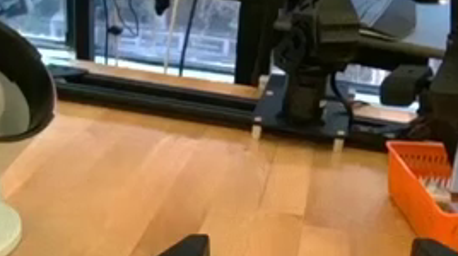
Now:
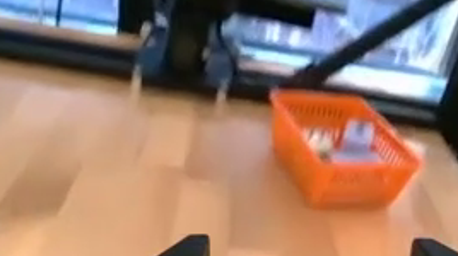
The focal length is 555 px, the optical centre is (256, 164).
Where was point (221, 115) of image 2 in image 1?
[338, 163]
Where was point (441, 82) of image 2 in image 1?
out of view
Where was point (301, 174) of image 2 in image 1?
[420, 224]
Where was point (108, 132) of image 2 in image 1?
[231, 179]
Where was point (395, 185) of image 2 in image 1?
out of view
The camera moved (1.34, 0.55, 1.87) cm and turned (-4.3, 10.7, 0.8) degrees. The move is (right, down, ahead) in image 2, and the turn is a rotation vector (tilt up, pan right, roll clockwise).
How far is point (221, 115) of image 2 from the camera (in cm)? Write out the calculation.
Match in image 1: (338, 163)
Lens distortion: small
Corrected for the turn = (338, 163) rotated by (4.3, -10.7, -0.8) degrees = (233, 121)
Parallax in x = 233 - 221 = 12 px
Pixels from centre = 233 - 256 = -23 px
Depth = (focal length * move right - pixels from centre * move ahead) / parallax = (555 * 1.34 - (-23) * 1.87) / 12 = (743.7 - (-43.01)) / 12 = 786.71 / 12 = 65.6 cm
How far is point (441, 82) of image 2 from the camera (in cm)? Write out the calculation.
Match in image 1: out of view, so can't triangulate
Depth by eye ≈ 77.9 cm
